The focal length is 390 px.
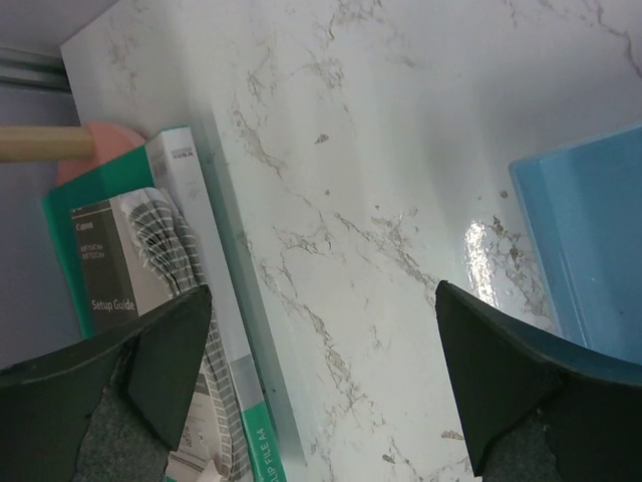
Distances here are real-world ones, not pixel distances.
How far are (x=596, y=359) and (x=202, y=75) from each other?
33.2 centimetres

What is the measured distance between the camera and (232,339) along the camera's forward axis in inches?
12.39

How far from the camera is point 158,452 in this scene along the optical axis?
0.103m

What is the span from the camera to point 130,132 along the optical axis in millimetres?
350

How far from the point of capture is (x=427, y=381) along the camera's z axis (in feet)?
0.906

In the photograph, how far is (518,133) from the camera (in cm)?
21.6

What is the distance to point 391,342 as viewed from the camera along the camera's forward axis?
284 mm

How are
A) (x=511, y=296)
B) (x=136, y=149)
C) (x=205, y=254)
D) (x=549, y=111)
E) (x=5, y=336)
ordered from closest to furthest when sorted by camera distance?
1. (x=549, y=111)
2. (x=511, y=296)
3. (x=205, y=254)
4. (x=136, y=149)
5. (x=5, y=336)

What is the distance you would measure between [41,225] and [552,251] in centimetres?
48.6

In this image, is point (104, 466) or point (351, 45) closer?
point (104, 466)

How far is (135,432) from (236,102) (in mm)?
270

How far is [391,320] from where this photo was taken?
0.281 m

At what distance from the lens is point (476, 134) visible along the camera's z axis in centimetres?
22.7

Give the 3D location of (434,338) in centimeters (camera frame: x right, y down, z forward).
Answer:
(7.3, 6.5, 26.7)

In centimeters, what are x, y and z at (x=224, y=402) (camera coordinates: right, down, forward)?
(-8.0, 12.5, 30.6)

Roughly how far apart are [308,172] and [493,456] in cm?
22.5

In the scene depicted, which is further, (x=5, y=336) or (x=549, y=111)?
(x=5, y=336)

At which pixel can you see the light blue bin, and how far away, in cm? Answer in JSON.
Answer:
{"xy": [592, 251], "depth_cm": 21.0}
